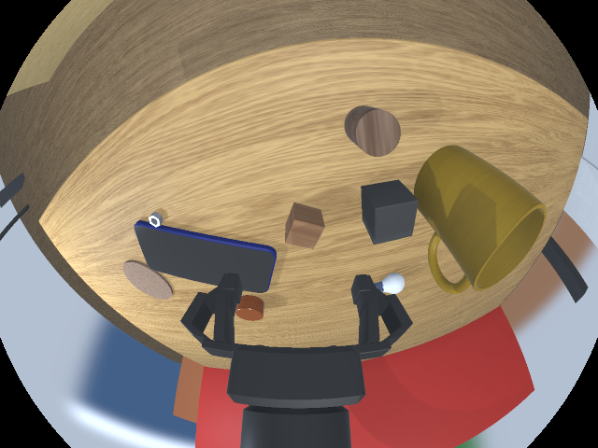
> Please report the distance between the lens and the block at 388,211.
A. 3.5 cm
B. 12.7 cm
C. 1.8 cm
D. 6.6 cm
B
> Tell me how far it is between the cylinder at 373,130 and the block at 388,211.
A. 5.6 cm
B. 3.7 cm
A
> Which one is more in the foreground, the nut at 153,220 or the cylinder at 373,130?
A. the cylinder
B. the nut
A
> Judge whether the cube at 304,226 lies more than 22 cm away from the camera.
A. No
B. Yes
A
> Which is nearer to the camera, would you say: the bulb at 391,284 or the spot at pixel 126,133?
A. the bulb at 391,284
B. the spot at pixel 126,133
B
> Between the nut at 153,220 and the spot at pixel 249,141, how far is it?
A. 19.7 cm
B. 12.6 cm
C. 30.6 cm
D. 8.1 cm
B
